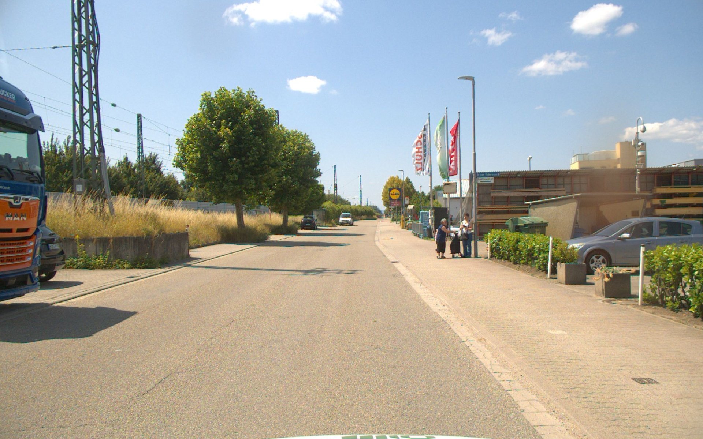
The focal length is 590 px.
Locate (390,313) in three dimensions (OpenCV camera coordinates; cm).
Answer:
(54, 151, 960)

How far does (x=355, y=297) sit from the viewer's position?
1171cm

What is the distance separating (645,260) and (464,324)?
3691 millimetres

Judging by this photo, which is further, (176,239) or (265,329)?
(176,239)

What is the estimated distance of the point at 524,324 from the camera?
8.39m

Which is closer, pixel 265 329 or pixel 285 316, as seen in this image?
pixel 265 329

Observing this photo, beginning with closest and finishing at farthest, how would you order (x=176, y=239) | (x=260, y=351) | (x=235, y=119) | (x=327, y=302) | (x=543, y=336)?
(x=260, y=351), (x=543, y=336), (x=327, y=302), (x=176, y=239), (x=235, y=119)

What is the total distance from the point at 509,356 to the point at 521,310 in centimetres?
320

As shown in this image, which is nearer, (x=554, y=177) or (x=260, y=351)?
(x=260, y=351)

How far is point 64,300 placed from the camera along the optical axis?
1084 centimetres

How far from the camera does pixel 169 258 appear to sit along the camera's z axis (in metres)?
19.3

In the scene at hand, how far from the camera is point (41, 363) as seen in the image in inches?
245

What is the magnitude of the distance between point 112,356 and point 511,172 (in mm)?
49120

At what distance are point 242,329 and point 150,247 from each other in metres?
10.8

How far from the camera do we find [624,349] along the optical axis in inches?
269

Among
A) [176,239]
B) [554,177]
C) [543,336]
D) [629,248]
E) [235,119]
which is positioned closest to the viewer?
[543,336]

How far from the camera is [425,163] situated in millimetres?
40136

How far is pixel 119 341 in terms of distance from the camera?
749cm

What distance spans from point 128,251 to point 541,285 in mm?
11800

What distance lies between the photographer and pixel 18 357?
653 centimetres

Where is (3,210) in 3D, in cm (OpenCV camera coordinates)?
(-533, -8, 892)

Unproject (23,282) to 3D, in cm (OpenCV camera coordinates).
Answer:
(-548, 105, 972)

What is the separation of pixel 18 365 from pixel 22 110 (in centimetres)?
531
